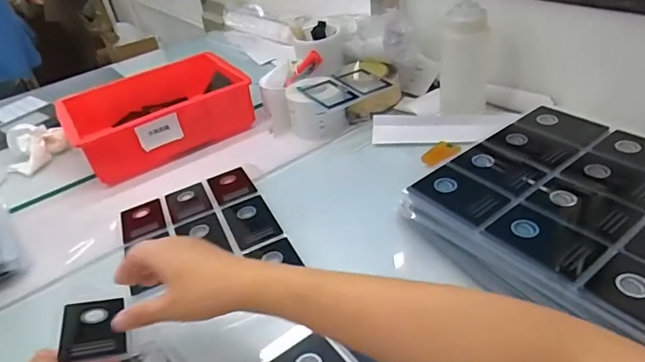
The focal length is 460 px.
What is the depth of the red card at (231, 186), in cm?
67.0
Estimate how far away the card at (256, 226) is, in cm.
59.2
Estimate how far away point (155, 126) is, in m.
0.754
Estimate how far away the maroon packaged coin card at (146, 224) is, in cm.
62.8
